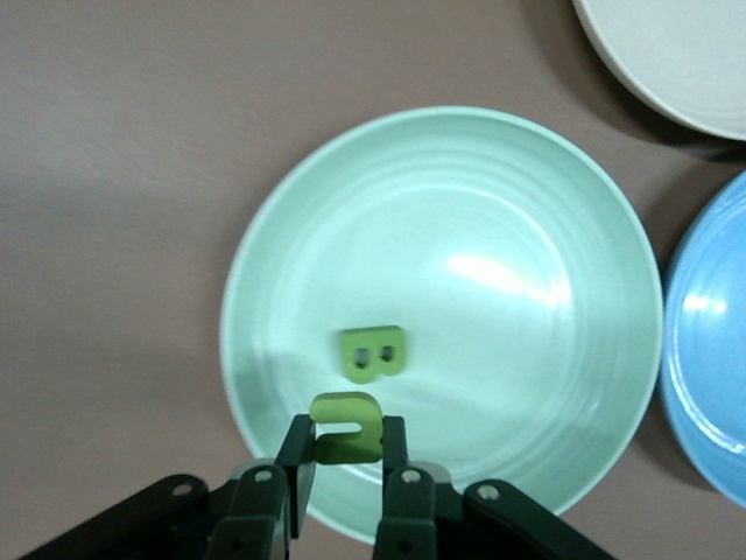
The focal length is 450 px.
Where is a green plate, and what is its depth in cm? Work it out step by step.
Position in the image: (490, 175)
Endpoints: (235, 257), (661, 337)
Span in the image = sqrt((661 - 235)**2 + (337 - 257)**2) = 433 px
Physical span ~ 19.2 cm
Distance = focal length * physical span / span in the image = 450 * 19.2 / 433 = 20.0 cm
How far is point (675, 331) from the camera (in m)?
0.219
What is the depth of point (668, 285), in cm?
20.9
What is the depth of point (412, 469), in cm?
12.1
